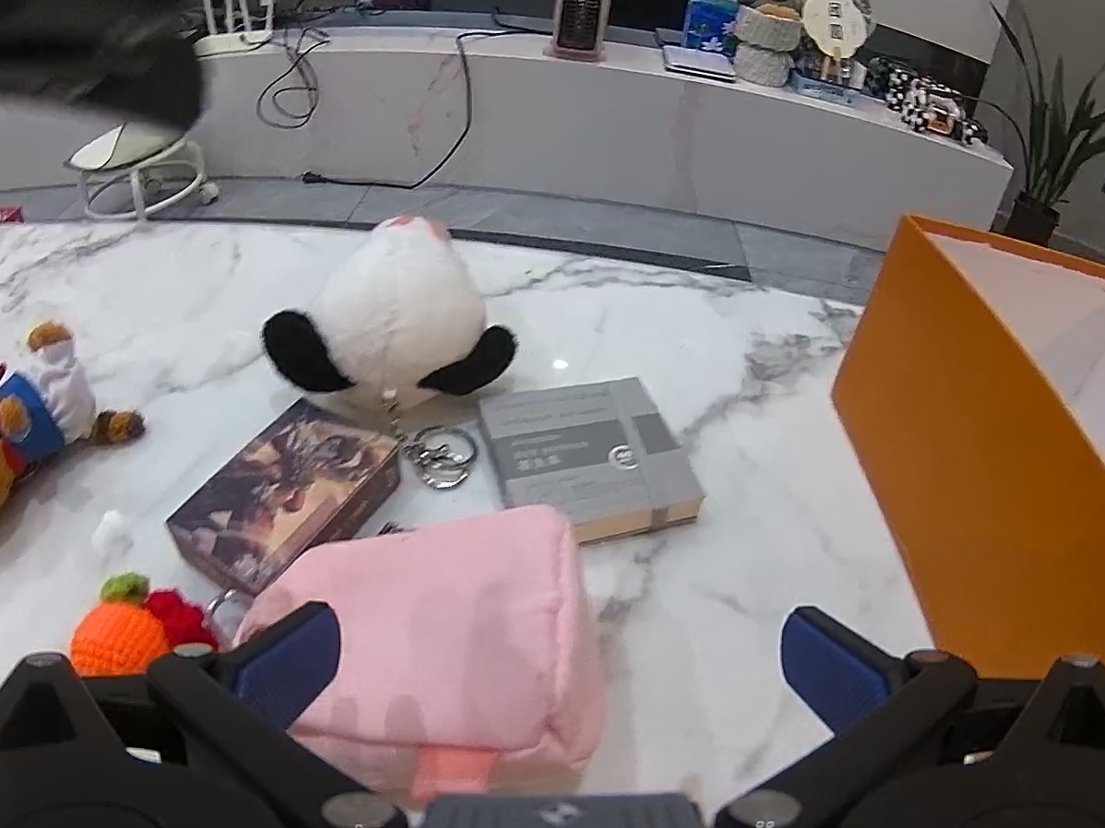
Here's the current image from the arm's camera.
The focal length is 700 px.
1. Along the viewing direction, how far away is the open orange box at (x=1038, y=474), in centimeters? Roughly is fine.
21cm
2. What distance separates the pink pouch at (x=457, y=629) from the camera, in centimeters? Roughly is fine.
19cm
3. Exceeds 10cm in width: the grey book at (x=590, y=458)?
No
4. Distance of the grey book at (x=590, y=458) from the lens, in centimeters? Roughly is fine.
30cm
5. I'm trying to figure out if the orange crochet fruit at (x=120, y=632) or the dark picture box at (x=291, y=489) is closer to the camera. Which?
The orange crochet fruit
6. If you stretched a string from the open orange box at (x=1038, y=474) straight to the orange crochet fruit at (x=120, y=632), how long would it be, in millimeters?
320mm
